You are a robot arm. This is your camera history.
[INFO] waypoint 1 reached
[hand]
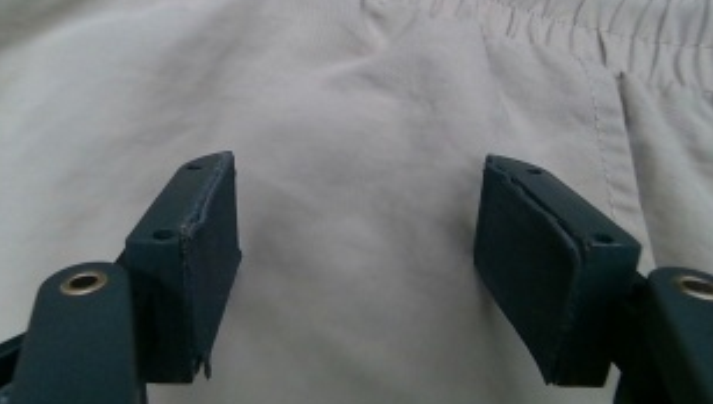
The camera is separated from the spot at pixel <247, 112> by 15.6 centimetres.
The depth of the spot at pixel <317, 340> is 10.7 centimetres.
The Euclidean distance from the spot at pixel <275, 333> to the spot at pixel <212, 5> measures 12.3 centimetres.
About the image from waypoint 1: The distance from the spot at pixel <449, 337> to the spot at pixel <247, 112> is 9.1 centimetres.
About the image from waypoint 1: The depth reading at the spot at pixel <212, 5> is 17.4 centimetres.
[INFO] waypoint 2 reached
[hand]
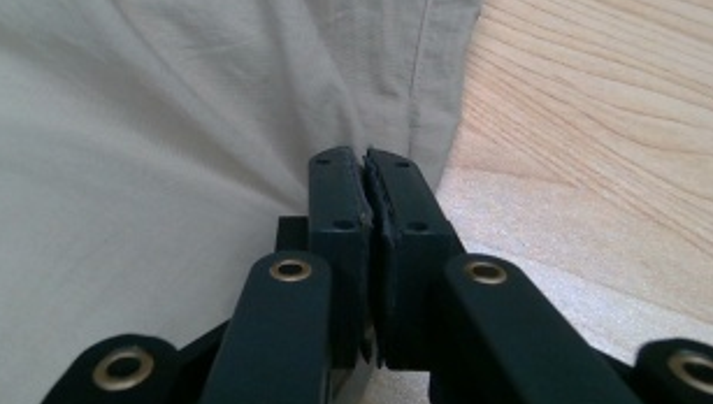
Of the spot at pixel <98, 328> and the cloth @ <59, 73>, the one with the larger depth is the cloth @ <59, 73>.
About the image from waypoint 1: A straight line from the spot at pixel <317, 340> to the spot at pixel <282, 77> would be 9.2 centimetres long.
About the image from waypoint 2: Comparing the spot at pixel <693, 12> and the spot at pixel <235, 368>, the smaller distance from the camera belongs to the spot at pixel <235, 368>.
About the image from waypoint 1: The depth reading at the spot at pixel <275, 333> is 10.8 centimetres.
